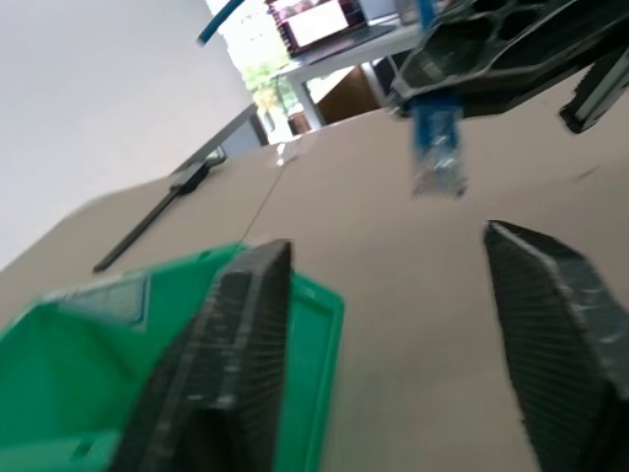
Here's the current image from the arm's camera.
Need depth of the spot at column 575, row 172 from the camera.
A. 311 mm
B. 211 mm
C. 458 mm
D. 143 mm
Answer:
A
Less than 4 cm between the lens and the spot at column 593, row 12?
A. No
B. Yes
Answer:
A
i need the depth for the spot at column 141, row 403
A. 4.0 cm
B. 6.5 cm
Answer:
B
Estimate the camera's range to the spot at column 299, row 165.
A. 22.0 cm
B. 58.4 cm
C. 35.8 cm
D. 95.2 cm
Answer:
B
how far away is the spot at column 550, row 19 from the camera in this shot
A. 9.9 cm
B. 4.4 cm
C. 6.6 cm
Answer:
A
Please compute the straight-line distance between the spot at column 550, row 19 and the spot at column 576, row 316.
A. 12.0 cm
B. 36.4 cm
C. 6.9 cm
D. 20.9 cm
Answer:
C
